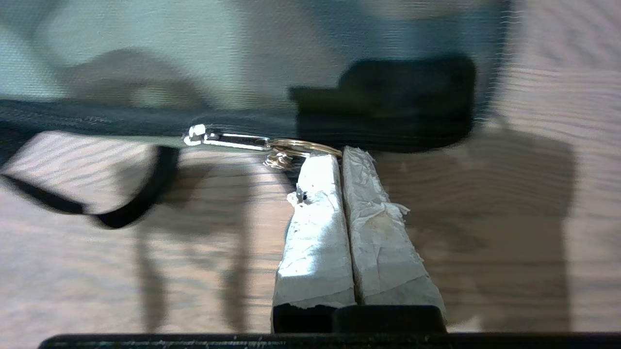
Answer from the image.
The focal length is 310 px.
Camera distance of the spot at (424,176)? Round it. Roughly 28cm.
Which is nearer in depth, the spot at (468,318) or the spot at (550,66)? The spot at (550,66).
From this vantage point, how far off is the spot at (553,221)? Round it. Roughly 29cm.
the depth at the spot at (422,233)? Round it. Roughly 30cm.
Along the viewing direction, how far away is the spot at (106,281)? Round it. Roughly 32cm.
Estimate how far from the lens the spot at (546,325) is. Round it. Roughly 31cm.
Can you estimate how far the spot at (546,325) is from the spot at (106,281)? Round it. Roughly 45cm.
